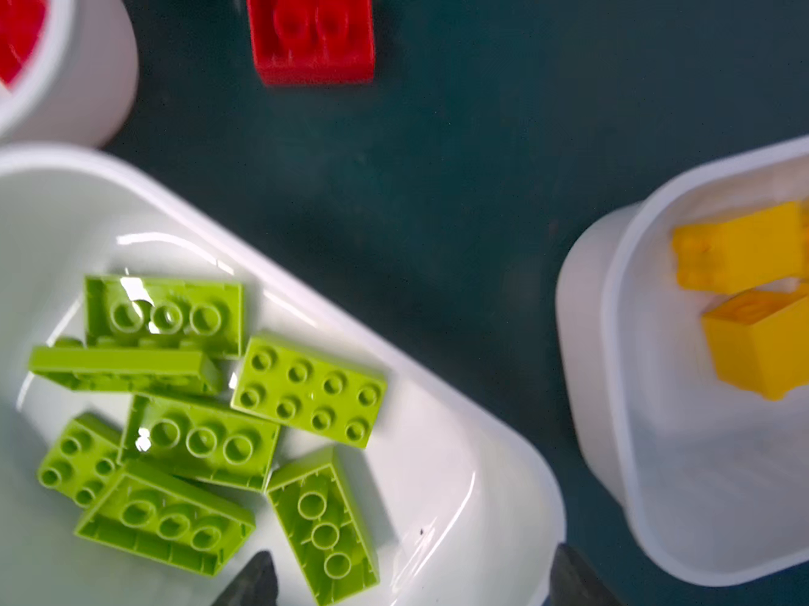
<question>If the wrist camera were aimed at the green bricks near (308, 391), which way should it pan to aim at the yellow bricks near (779, 341), left or right?
A. right
B. left</question>
<answer>A</answer>
<question>For a viewer looking at a mirror reflection of this photo, which item sits on the right-hand side, the green bricks near (308, 391) or the yellow bricks near (779, 341)?
A. the yellow bricks
B. the green bricks</question>
<answer>B</answer>
